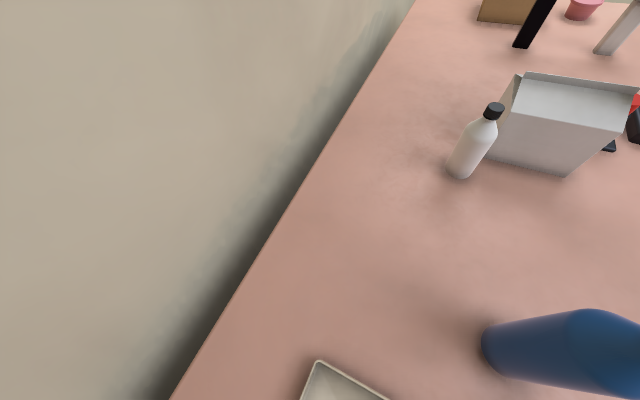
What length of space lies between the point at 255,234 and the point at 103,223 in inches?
15.85

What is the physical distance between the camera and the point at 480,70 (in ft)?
2.572

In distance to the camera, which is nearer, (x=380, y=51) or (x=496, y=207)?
(x=496, y=207)

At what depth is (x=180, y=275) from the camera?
485 millimetres

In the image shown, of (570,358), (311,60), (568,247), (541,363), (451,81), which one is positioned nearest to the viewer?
(570,358)

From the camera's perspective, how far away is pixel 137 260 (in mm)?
388

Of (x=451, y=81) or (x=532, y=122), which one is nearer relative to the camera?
(x=532, y=122)

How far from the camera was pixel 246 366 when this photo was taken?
1.342 ft

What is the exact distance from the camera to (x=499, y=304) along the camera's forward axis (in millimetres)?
425

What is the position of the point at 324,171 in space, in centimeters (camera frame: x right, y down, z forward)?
(1.2, -7.3, 61.9)

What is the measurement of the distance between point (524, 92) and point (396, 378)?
0.587m

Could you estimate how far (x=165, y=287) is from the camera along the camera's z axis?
0.460 m

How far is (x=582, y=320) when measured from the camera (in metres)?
0.239

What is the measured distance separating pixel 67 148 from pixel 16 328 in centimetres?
21.7

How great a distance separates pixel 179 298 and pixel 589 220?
2.821ft

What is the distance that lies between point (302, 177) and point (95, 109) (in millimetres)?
638

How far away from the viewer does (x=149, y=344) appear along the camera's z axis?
47.0 cm

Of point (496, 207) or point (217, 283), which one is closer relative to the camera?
point (496, 207)

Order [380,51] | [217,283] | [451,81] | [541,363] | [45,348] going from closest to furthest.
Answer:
[541,363] < [45,348] < [217,283] < [451,81] < [380,51]

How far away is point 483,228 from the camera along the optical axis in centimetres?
50.1

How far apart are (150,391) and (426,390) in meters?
0.561

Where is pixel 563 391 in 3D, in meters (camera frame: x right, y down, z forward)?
(0.362, 0.284, 0.357)

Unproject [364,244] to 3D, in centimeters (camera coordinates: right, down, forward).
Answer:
(9.4, 9.4, 50.5)
